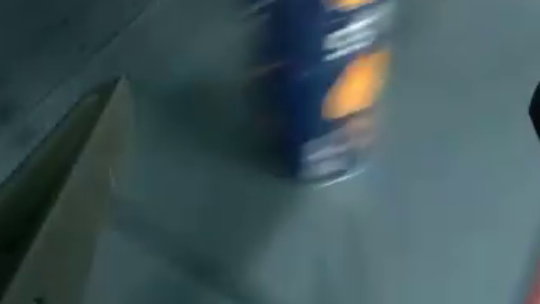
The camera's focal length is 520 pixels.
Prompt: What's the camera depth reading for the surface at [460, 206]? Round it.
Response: 0.31 meters

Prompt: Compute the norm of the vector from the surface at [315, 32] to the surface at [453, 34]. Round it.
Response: 0.21 meters

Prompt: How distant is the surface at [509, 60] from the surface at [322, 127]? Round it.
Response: 0.18 meters

